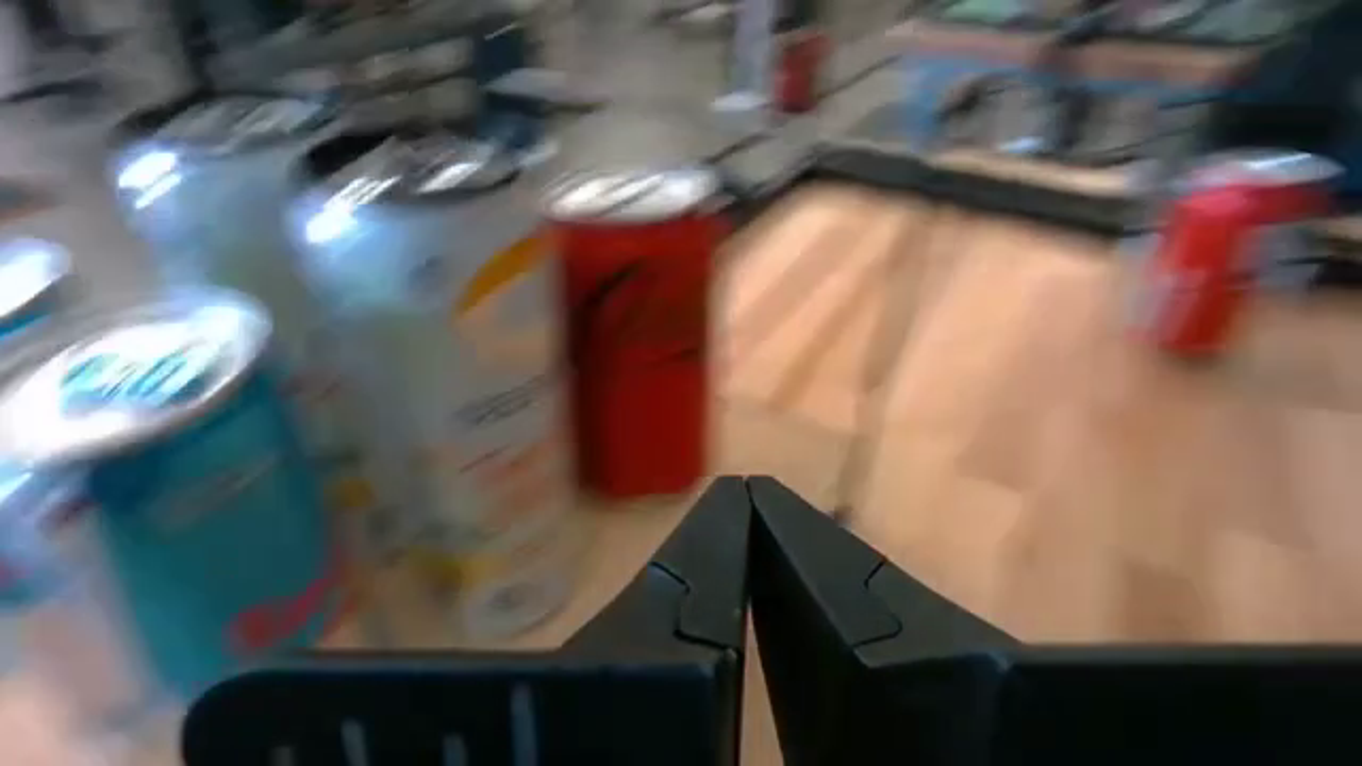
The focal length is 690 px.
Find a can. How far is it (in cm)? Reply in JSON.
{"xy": [433, 269], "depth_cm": 14.8}
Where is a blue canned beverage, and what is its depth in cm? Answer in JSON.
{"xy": [35, 264], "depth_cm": 16.0}
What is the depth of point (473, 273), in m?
0.153
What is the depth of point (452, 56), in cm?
376.4
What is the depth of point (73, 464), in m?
0.120
